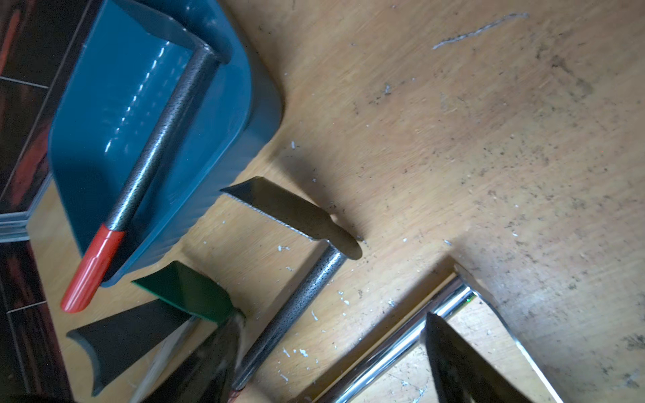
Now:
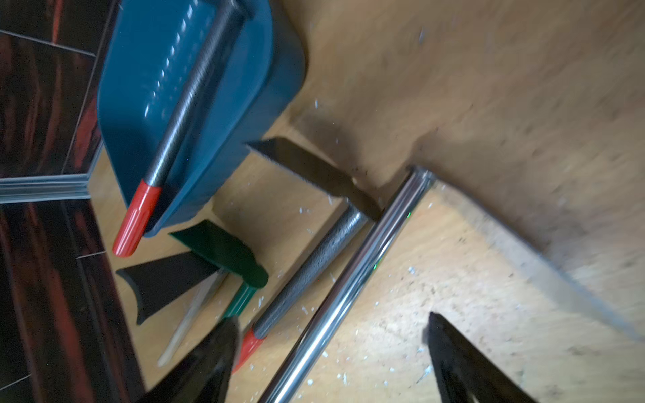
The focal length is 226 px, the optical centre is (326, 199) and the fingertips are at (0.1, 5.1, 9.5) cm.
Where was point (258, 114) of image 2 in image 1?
[236, 155]
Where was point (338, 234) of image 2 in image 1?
[319, 274]
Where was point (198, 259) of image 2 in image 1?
[165, 309]
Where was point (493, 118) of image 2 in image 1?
[453, 162]
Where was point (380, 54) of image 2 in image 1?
[352, 102]
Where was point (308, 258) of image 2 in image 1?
[289, 299]
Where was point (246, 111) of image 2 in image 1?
[224, 153]
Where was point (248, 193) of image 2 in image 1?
[222, 232]
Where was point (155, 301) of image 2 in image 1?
[114, 364]
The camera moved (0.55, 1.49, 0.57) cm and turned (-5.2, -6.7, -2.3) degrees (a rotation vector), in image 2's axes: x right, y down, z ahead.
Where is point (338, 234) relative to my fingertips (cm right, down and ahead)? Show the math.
In image 1: (319, 274)
Lens distortion: small, but non-square pixels can throw off triangulation
Depth by eye ≈ 20.8 cm
Right of the camera ≈ 1.1 cm
Down from the camera ≈ 3.0 cm
Offset = (right, down, depth) - fingertips = (1.1, 3.0, 20.8) - (0.1, 5.1, 9.5) = (1.0, -2.1, 11.3) cm
If I closed now, would that point be between the fingertips? no
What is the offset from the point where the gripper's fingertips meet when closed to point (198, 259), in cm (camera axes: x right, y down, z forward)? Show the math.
In image 1: (165, 309)
Lens distortion: small, but non-square pixels can throw off triangulation
Depth by eye ≈ 28.9 cm
Right of the camera ≈ -16.5 cm
Down from the camera ≈ 7.2 cm
Offset = (right, down, depth) - fingertips = (-16.5, 7.2, 28.9) - (0.1, 5.1, 9.5) = (-16.6, 2.1, 19.4) cm
If I closed now, would that point be between the fingertips? no
